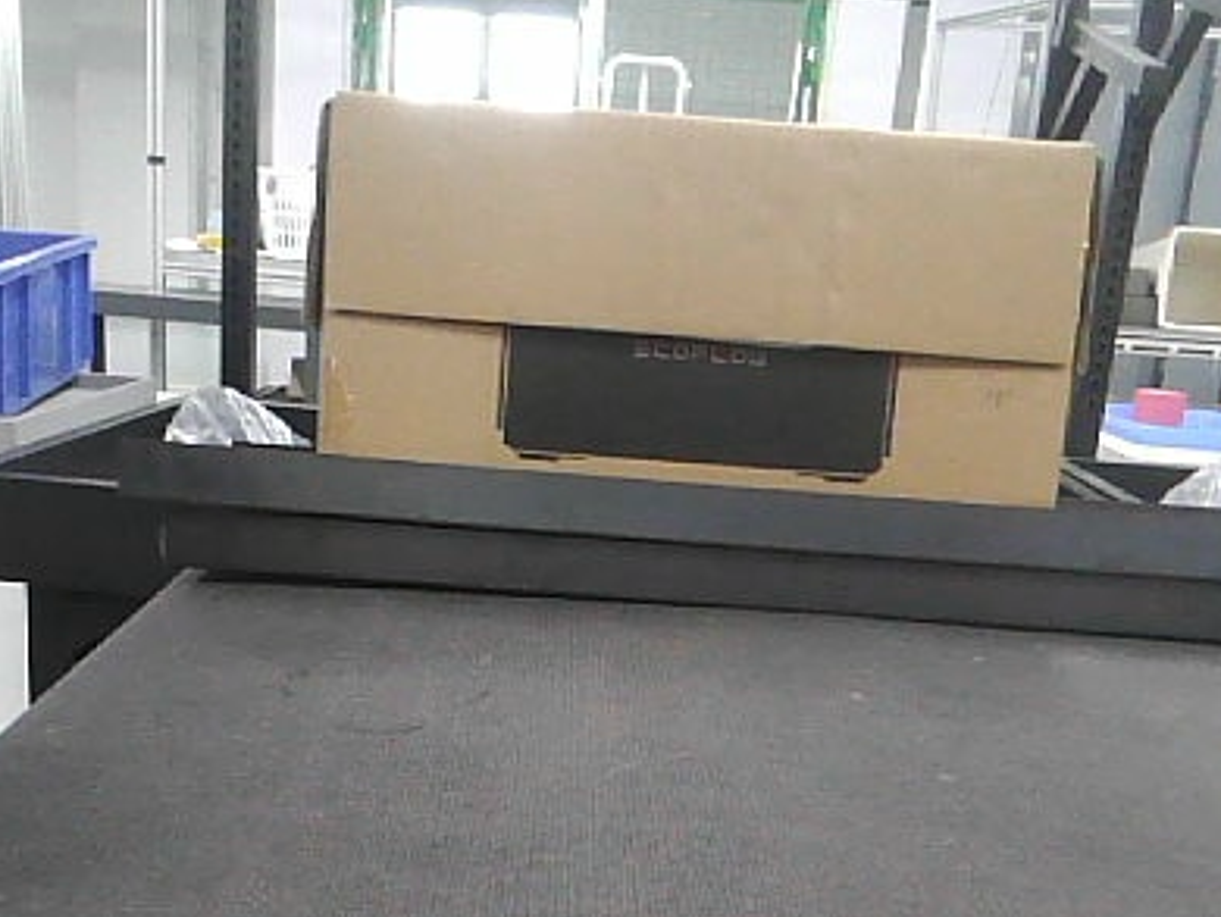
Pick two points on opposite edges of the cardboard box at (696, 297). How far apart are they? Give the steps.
Physical size ≈ 21.1 cm
Opposite edges: (683, 477), (710, 121)
Size in the image = √((710 - 683)² + (477 - 121)²) = 357 px
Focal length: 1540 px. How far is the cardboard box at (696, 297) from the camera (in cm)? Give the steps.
Depth = focal length × physical size / size in the image = 1540 × 21.1 / 357 = 91.0 cm
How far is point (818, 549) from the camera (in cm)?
92.5
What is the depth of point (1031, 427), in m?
0.951
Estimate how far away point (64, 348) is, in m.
1.647
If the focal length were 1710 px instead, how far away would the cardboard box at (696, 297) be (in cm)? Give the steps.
Depth = focal length × physical size / size in the image = 1710 × 21.1 / 357 = 101.1 cm
